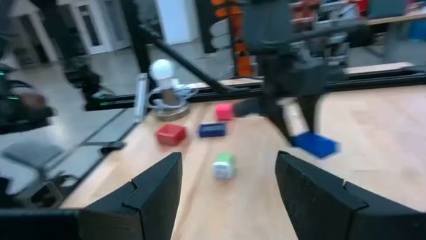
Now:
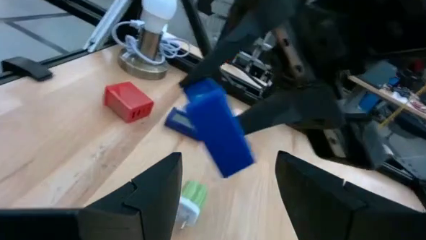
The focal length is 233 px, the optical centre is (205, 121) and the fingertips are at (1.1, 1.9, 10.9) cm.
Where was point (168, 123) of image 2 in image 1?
[201, 134]
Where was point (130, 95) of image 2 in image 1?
[170, 130]
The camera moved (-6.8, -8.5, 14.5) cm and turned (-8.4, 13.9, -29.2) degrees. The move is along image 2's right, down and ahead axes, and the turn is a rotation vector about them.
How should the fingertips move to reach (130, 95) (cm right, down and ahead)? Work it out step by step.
Match in image 1: (170, 130)
Lens distortion: small
With the camera's turn undone = (170, 130) rotated by (8.4, -13.9, 29.2) degrees = (120, 62)
Parallax in y = 62 - 95 = -33 px
Pixels from centre = 62 - 121 = -59 px
Depth = (focal length · move down - pixels from centre · move ahead) / parallax = (233 · (-8.5) - (-59) · 14.5) / (-33) = (-1980.5 - (-855.5)) / (-33) = -1125 / (-33) = 34.1 cm
Right of the camera ≈ -11.2 cm
Down from the camera ≈ -3.8 cm
From the fingertips = (right, down, depth) - fingertips = (-11.2, -3.8, 34.1) - (1.1, 1.9, 10.9) = (-12.3, -5.7, 23.2) cm
Between the fingers? no
